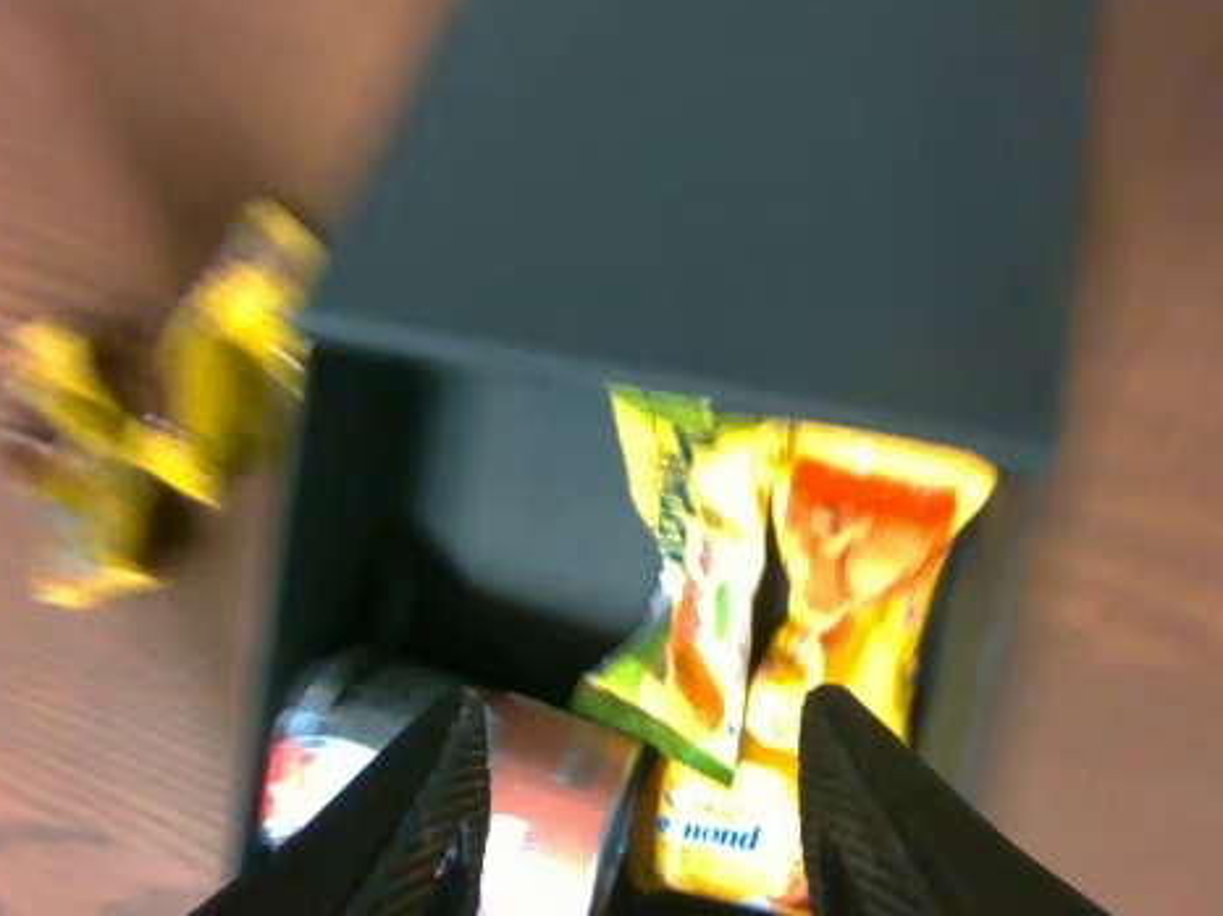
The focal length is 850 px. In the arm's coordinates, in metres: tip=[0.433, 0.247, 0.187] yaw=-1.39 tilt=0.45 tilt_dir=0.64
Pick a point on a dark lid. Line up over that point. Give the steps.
Dark lid: pixel (725, 192)
Going straight down, the gripper lands at: (749, 549)
Error right in the picture: about -0.007 m
Error up in the picture: about 0.101 m
Picture right, in the arm's axes = (cos(yaw), sin(yaw)) = (cos(-1.39), sin(-1.39)) = (0.180, -0.984)
Picture up, in the arm's axes = (-sin(yaw), cos(yaw)) = (0.984, 0.180)
Move = error right * picture right + error up * picture up = -0.007 * (0.180, -0.984) + 0.101 * (0.984, 0.180) = (0.098, 0.025) m
New position = tip + move = (0.433, 0.247) + (0.098, 0.025) = (0.531, 0.272) m
Length of the move = sqrt(0.098^2 + 0.025^2) = 0.101 m
Lined up to begin with (within 0.02 m)? 0.101 >= 0.02, so no
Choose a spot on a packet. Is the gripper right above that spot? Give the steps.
Packet: pixel (667, 688)
Going straight down, the gripper lands at: (749, 549)
Error right in the picture: about -0.025 m
Error up in the picture: about -0.044 m
Picture right, in the arm's axes = (cos(yaw), sin(yaw)) = (cos(-1.39), sin(-1.39)) = (0.180, -0.984)
Picture up, in the arm's axes = (-sin(yaw), cos(yaw)) = (0.984, 0.180)
Move = error right * picture right + error up * picture up = -0.025 * (0.180, -0.984) + (-0.044) * (0.984, 0.180) = (-0.048, 0.017) m
New position = tip + move = (0.433, 0.247) + (-0.048, 0.017) = (0.385, 0.264) m
Length of the move = sqrt((-0.048)^2 + 0.017^2) = 0.051 m
Lined up (within 0.02 m)? 0.051 >= 0.02, so no
